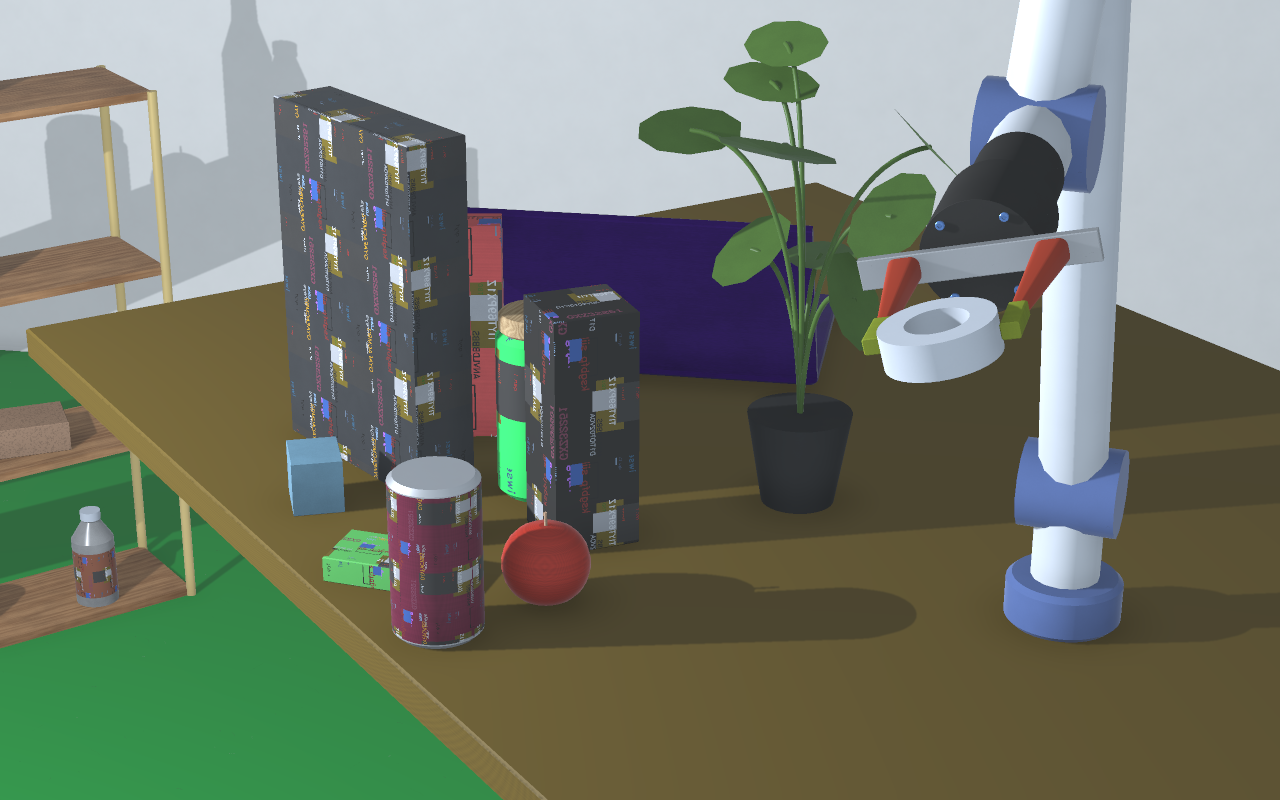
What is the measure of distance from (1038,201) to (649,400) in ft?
2.807

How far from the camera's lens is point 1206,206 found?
12.918 feet

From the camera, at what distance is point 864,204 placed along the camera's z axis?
168.9cm

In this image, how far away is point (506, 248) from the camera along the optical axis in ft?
6.419

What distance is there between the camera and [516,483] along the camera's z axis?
1798 millimetres

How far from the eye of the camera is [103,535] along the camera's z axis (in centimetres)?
336.6

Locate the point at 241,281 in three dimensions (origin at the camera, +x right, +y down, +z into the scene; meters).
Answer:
(-0.760, -0.226, 4.296)

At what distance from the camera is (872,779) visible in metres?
1.421

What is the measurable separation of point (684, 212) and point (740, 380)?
51.8 cm

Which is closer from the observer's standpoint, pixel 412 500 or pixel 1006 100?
pixel 1006 100

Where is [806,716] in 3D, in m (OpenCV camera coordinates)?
(0.110, 0.210, 1.493)

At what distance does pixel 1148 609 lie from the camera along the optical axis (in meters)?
1.638

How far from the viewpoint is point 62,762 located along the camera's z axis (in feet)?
9.848

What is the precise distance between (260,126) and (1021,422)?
2493 millimetres

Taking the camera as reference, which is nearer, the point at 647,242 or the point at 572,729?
the point at 572,729

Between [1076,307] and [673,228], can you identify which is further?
[673,228]

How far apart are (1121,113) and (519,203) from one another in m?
2.797
